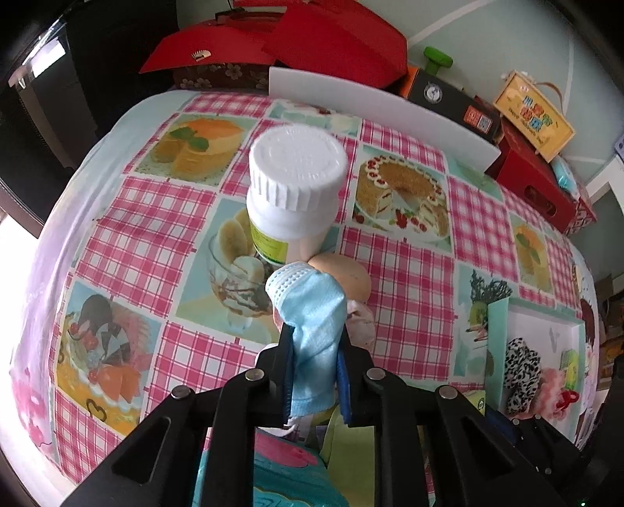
1. distance from the white bottle @ column 293, row 183 to the folded light blue face mask @ column 312, row 308?
A: 0.7 in
B: 1.0 in
C: 2.2 in
D: 1.5 in
C
2. How far off is the folded light blue face mask @ column 312, row 308 from whoever took this picture?
A: 3.8 in
B: 7.8 in
A
3. Which is the more faraway one, pixel column 201, row 167 or the beige round sponge @ column 347, row 277?
A: pixel column 201, row 167
B: the beige round sponge @ column 347, row 277
A
4. What is the distance between the camera and pixel column 316, row 447?
A: 5.6 in
B: 52.0 in
C: 11.8 in
D: 24.8 in
A
